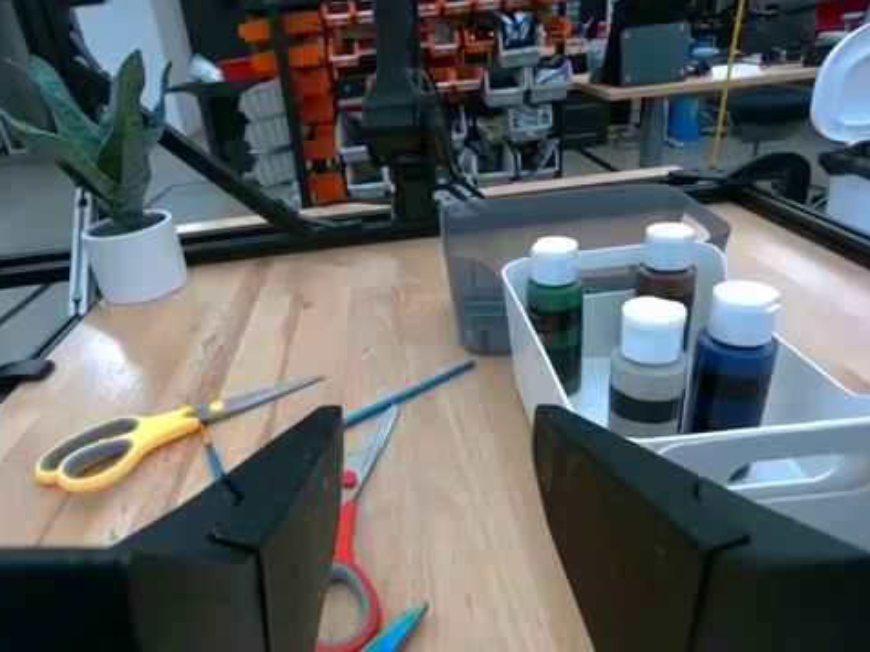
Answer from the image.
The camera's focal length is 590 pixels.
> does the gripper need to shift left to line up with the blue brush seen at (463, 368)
No.
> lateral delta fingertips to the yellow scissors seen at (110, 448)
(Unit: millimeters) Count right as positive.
-184
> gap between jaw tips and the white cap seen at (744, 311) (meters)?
0.222
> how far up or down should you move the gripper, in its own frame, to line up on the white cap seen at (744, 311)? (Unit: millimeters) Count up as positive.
-31
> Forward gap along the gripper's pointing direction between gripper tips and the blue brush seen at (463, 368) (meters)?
0.294
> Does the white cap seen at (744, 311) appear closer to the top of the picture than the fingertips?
Yes.
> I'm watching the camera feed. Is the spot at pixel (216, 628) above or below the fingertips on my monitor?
Below.
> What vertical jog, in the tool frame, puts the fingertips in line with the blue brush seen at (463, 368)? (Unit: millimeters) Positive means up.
-124
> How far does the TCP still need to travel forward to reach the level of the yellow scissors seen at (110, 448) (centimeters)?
23.7
